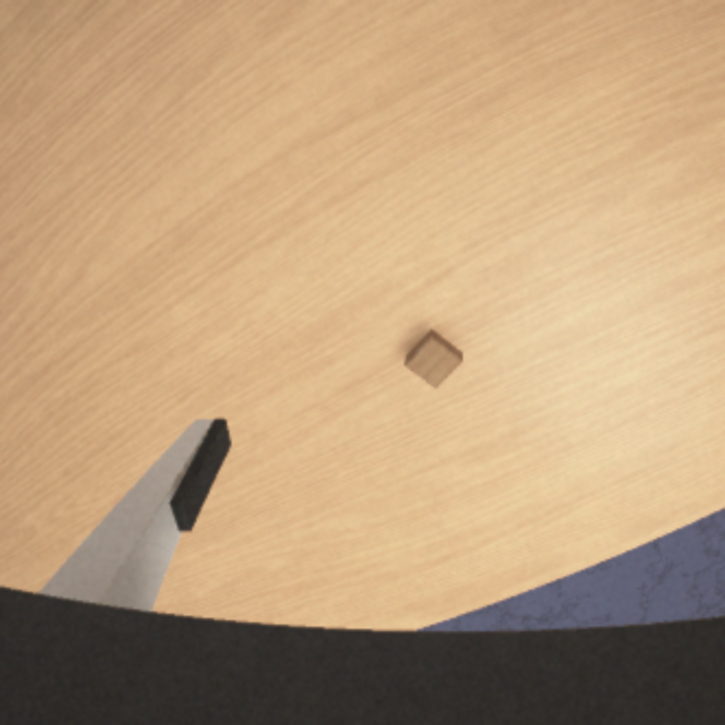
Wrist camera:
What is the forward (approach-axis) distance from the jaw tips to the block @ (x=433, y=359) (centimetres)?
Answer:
I'd say 27.7 cm.
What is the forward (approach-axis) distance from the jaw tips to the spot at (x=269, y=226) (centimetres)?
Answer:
I'd say 29.1 cm.
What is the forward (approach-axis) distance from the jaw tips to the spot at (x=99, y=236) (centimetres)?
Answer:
I'd say 29.0 cm.
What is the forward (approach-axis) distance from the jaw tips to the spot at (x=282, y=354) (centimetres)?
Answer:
I'd say 29.1 cm.
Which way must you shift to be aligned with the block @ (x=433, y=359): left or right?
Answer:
Left, I think.
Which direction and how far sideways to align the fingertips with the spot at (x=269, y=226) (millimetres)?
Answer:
Approximately 124 mm to the left.
